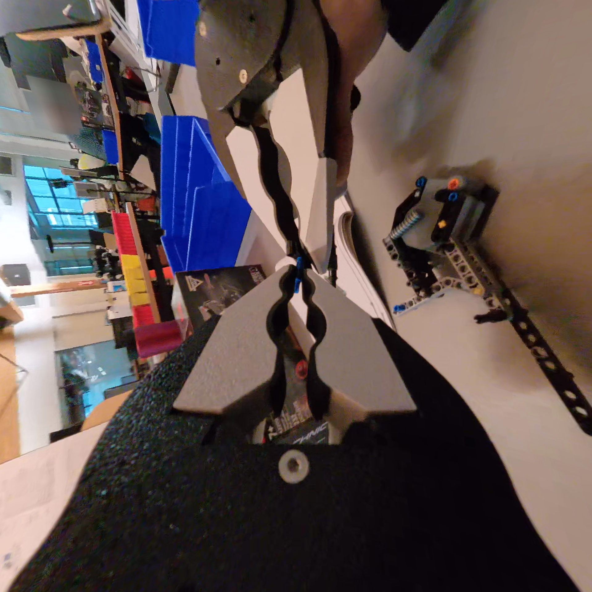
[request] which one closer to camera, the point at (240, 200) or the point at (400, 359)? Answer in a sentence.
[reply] The point at (400, 359) is nearer the lens.
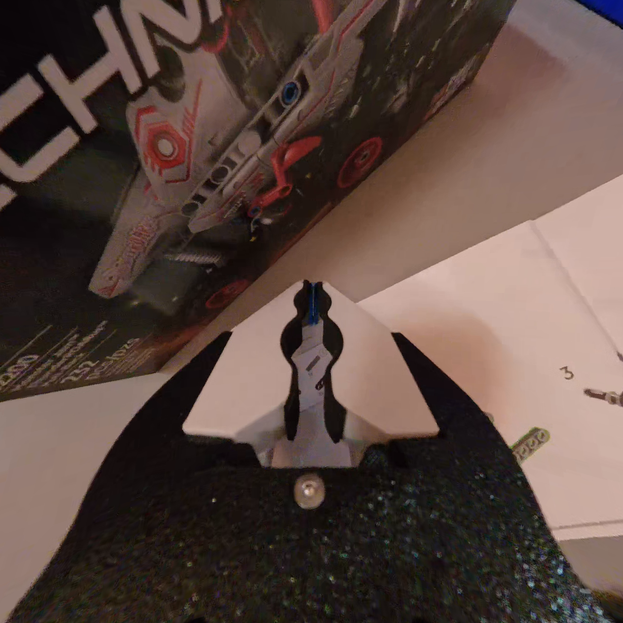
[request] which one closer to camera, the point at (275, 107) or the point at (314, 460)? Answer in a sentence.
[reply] The point at (275, 107) is nearer the lens.
